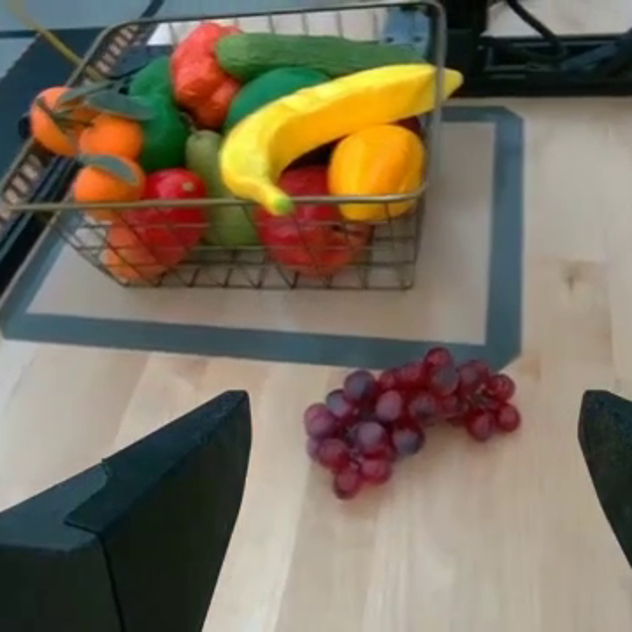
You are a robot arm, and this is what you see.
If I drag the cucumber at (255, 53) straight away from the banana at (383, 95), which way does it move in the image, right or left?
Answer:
left
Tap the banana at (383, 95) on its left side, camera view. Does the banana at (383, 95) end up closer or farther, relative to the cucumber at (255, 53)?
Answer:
farther
